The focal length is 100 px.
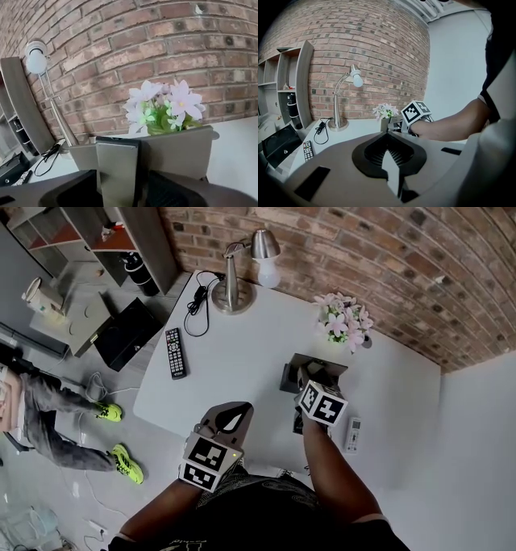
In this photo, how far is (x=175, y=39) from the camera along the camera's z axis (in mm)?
288

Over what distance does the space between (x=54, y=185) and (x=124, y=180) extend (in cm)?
6.4

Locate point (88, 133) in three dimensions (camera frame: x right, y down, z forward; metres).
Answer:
(-0.204, 0.144, 0.459)

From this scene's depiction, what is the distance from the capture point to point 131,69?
0.341 metres

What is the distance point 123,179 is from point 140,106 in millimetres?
133

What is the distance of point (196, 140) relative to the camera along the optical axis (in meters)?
0.082

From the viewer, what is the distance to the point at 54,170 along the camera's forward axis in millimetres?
259

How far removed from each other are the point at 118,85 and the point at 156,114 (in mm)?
229

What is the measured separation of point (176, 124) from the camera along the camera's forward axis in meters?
0.176

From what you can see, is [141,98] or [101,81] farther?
[101,81]

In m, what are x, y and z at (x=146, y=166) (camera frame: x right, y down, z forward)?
(0.020, 0.066, 0.092)

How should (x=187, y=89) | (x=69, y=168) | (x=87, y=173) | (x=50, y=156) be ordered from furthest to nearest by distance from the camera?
1. (x=50, y=156)
2. (x=69, y=168)
3. (x=187, y=89)
4. (x=87, y=173)

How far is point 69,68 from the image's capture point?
37.8 cm

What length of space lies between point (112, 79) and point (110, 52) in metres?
0.093

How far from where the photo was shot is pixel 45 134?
1.544ft

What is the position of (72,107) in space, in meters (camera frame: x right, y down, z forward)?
(-0.267, 0.013, 0.432)

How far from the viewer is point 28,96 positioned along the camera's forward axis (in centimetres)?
42.7

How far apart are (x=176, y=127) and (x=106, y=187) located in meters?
0.158

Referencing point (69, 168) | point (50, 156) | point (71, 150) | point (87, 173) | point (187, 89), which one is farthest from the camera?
point (50, 156)

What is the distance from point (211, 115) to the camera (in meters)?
0.327

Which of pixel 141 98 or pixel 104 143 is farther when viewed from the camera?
pixel 141 98

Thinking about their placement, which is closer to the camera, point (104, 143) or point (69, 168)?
point (104, 143)
